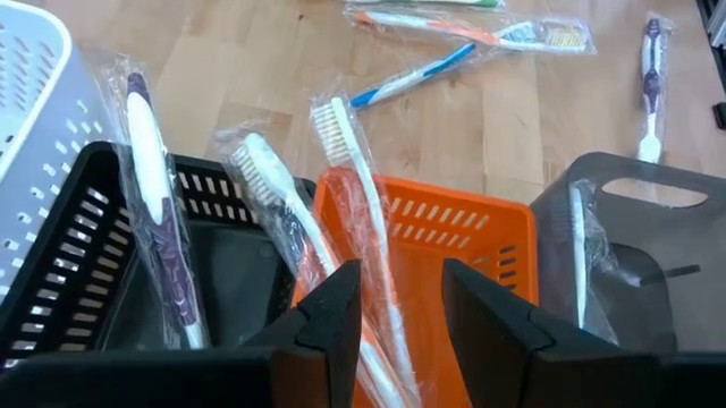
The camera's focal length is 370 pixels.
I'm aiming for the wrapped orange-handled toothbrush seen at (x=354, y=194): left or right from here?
Left.

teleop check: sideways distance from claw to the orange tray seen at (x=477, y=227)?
Right: 5 centimetres.

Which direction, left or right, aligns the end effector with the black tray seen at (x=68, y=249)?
Left.

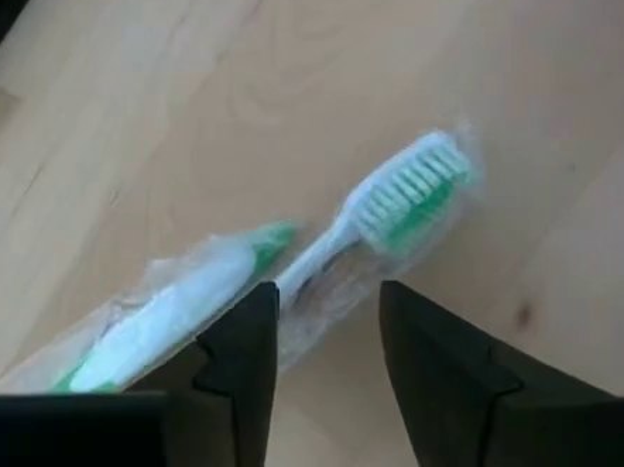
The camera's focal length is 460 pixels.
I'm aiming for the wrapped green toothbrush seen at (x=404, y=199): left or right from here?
Right.

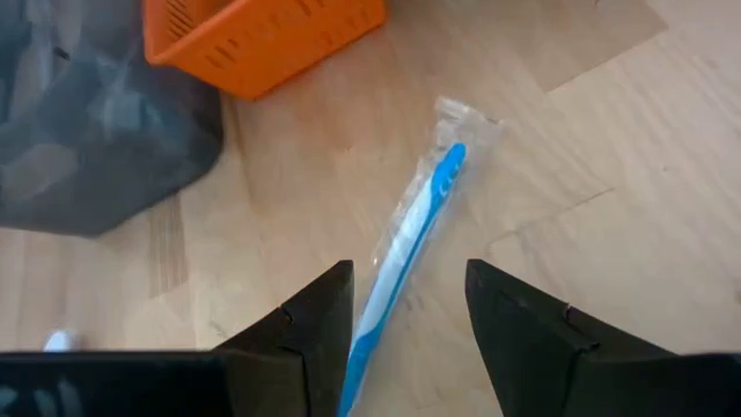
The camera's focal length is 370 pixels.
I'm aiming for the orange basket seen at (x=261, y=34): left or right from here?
Left.

